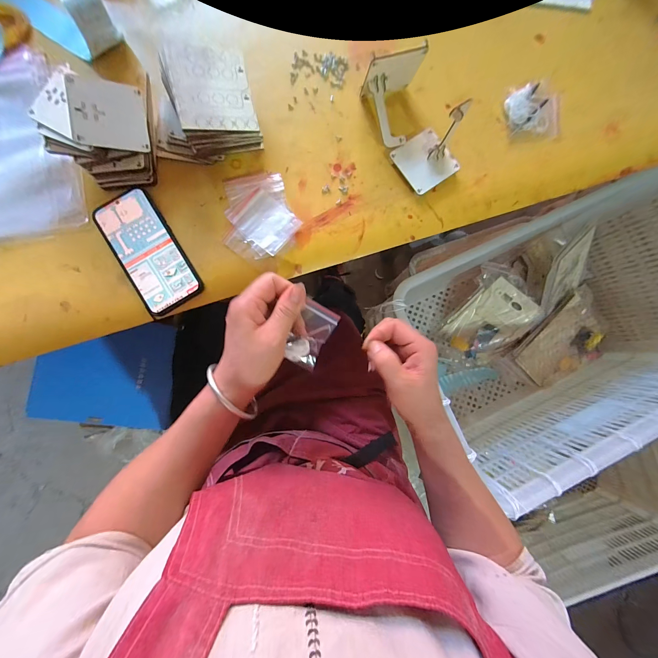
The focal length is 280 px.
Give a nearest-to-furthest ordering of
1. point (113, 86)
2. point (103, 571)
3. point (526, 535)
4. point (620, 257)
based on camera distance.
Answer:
point (103, 571) < point (113, 86) < point (620, 257) < point (526, 535)

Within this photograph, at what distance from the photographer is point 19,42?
38.8 centimetres

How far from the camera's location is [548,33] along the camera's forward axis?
423 millimetres

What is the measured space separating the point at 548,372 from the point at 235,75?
918 millimetres

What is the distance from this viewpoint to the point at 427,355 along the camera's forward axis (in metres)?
0.30

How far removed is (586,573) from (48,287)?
143.2cm

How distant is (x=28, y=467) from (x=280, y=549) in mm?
1331

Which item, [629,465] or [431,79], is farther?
[629,465]

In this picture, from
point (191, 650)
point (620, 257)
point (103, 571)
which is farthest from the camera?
point (620, 257)

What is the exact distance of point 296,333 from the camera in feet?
1.03

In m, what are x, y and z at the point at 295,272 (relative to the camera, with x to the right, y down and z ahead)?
(-0.047, -0.078, 0.389)

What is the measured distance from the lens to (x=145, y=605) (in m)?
0.17

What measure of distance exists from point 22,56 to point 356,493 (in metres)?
0.71

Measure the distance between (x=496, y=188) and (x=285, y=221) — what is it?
1.014ft

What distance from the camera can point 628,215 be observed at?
0.64 metres

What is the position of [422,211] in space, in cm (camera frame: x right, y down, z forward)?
(13.3, -16.6, 39.8)

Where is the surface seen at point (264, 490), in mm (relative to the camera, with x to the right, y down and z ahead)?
(-61, 153, 265)

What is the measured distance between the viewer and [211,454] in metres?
0.30

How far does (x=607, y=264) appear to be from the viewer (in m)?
0.72

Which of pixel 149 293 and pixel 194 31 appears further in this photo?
pixel 194 31

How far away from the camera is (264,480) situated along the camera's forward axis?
0.917 feet

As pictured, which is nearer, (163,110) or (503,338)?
(163,110)

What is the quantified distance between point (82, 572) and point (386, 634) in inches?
9.65
